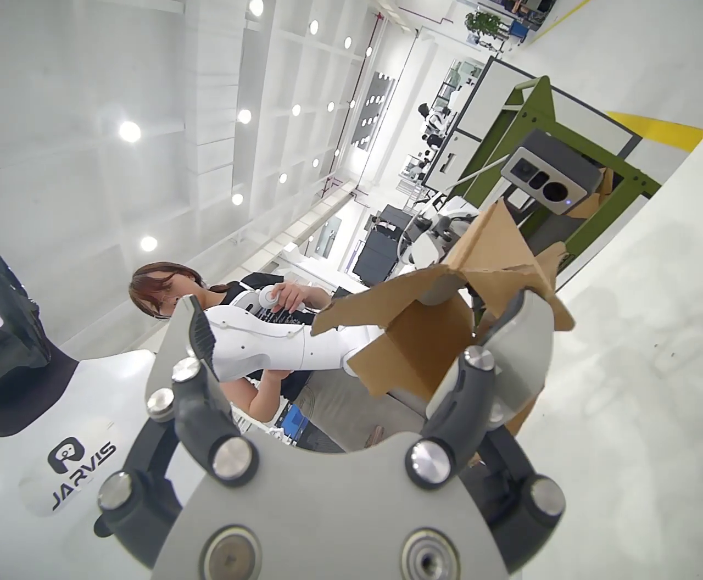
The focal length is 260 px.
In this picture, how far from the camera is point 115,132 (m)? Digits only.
2.72
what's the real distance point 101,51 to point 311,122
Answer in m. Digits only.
3.37
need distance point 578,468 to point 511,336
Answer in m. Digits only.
0.35
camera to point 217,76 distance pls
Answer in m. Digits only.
3.30
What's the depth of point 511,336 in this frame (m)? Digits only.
0.08
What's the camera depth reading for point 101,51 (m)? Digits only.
2.27
